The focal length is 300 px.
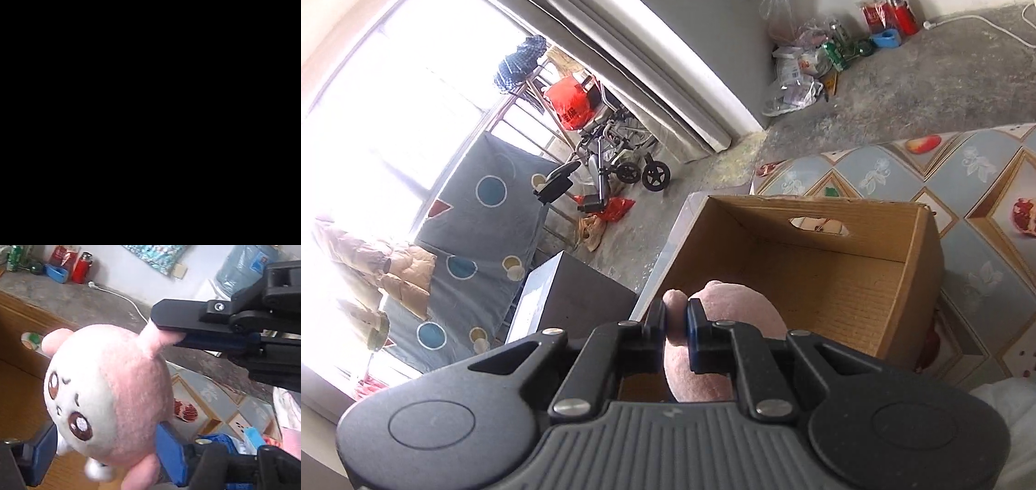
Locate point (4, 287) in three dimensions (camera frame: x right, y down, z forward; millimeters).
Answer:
(-748, -413, 1383)

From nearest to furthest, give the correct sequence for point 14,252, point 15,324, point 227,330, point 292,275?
point 292,275
point 227,330
point 15,324
point 14,252

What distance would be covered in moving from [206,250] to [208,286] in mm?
221

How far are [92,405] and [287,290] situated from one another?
102 mm

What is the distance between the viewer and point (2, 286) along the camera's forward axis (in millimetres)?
1381

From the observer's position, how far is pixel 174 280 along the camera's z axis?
1870 millimetres

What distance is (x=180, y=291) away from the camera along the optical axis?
191.0 cm

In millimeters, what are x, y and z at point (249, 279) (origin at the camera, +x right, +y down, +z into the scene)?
(539, -458, 1495)

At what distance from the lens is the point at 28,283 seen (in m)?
1.51

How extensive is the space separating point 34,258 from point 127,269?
23.58 inches

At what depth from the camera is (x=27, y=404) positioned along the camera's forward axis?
14.38 inches

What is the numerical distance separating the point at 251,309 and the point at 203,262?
1.79 metres

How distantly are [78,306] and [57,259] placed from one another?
42.2 centimetres

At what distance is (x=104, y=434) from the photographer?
0.478ft

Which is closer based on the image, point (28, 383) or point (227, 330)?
point (227, 330)

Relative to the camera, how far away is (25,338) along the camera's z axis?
367mm

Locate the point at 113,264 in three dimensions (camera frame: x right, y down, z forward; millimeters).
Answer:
(-224, -648, 1809)

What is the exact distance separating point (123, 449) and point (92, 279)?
6.134 ft

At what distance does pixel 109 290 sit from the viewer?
1.89 metres

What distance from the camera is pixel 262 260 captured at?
4.628 feet

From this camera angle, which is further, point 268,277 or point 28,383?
point 28,383

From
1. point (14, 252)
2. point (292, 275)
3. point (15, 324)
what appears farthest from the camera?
point (14, 252)

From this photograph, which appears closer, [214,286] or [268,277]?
[268,277]
